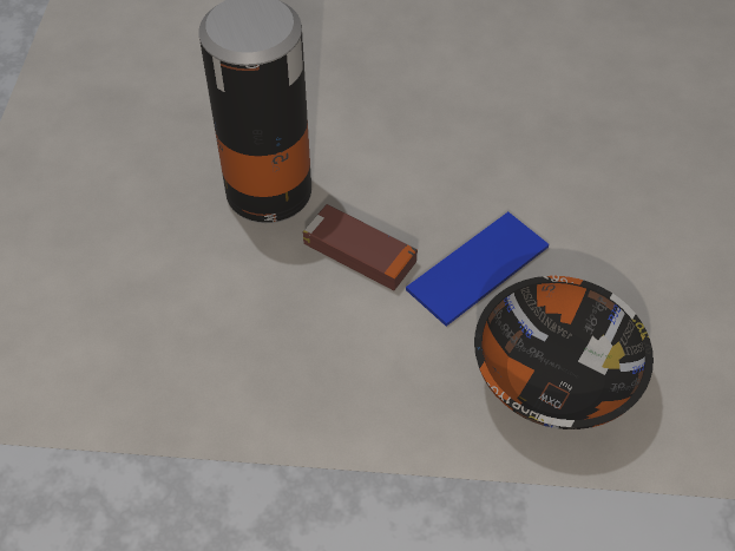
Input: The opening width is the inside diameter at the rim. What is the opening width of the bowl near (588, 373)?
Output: 8.4 cm.
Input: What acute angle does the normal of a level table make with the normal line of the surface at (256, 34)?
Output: 0 deg.
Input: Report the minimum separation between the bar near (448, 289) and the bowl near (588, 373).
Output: 2.7 cm.
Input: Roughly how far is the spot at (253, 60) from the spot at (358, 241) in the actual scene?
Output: 13.0 cm.
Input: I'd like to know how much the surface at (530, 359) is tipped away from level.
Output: 0 deg.
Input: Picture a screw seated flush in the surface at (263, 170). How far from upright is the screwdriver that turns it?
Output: 90 deg.
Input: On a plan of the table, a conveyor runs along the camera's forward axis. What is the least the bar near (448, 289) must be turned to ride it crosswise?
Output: 42 deg.
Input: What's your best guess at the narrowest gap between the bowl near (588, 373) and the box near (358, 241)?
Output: 6.0 cm.
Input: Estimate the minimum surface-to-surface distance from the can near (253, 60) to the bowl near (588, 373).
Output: 13.6 cm.
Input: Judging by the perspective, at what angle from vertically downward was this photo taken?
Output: 36 deg.
